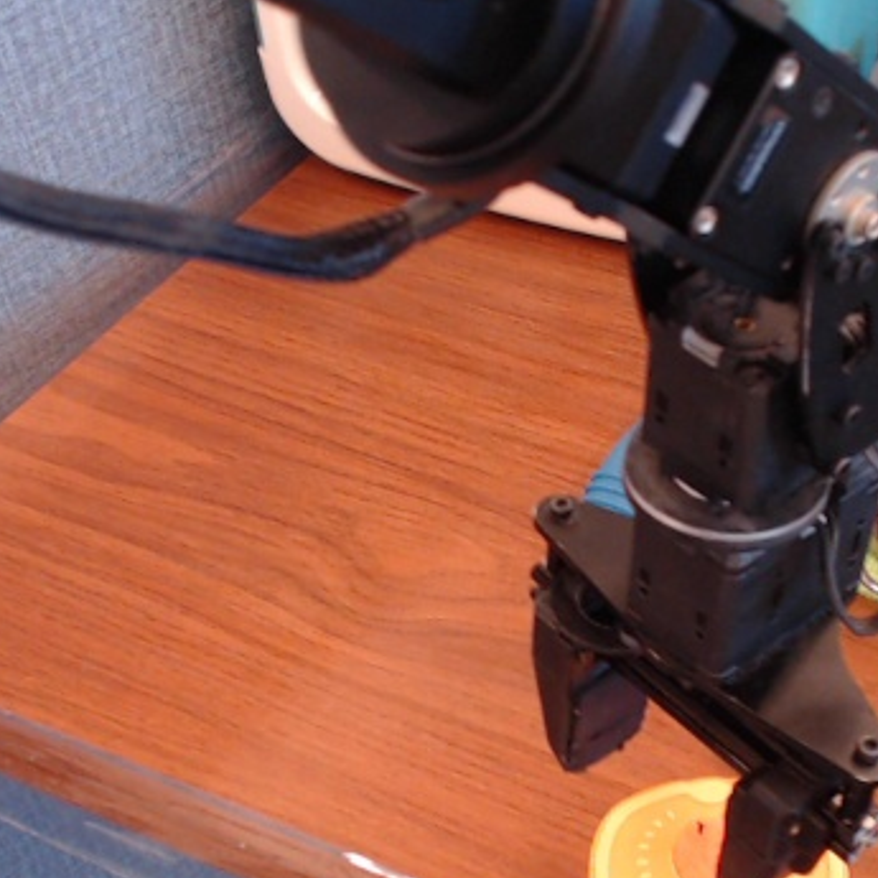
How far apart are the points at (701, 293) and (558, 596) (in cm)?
9.7
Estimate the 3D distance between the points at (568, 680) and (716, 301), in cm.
11.2
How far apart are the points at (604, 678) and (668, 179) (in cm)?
17.0
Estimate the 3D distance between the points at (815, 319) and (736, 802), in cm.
11.7
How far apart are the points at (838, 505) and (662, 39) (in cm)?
12.9
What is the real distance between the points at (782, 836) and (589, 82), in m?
0.18
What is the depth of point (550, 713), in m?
0.37
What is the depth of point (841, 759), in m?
0.30
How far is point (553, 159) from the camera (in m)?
0.18
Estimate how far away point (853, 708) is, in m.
0.31
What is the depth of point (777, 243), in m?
0.23
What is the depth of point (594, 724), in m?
0.38
